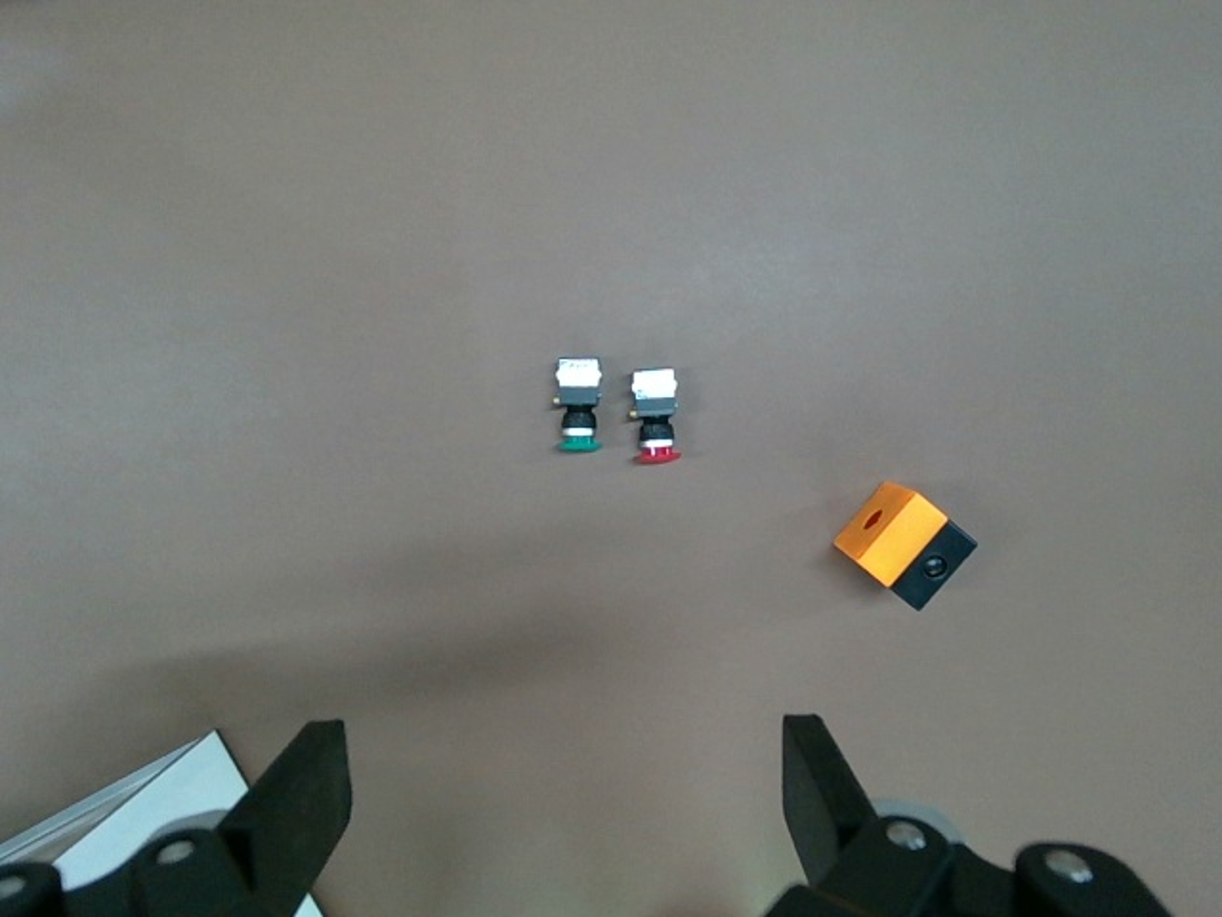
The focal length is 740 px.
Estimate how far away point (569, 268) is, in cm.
63.0
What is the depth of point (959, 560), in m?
0.574
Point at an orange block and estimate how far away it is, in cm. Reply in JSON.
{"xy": [898, 524], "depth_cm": 57.1}
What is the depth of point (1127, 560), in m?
0.646
